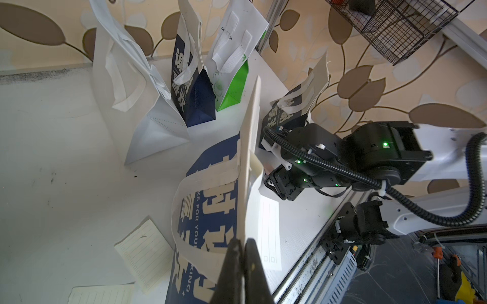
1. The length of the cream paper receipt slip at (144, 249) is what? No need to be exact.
11 cm
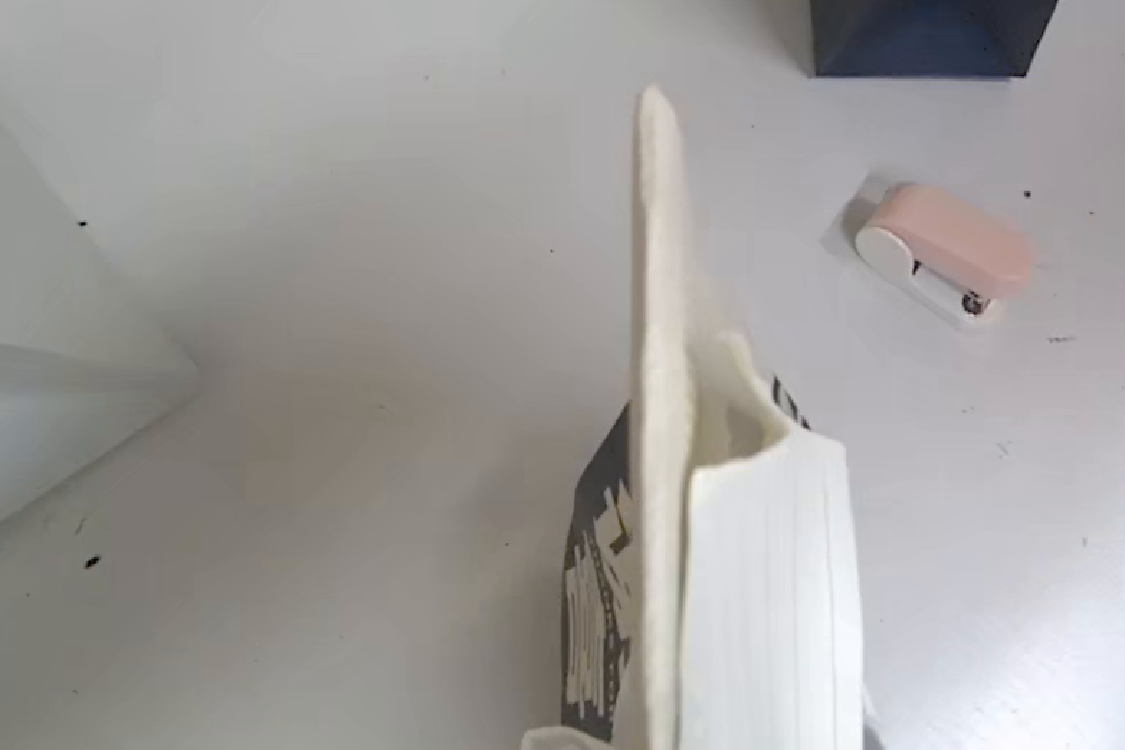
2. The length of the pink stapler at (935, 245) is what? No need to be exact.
6 cm
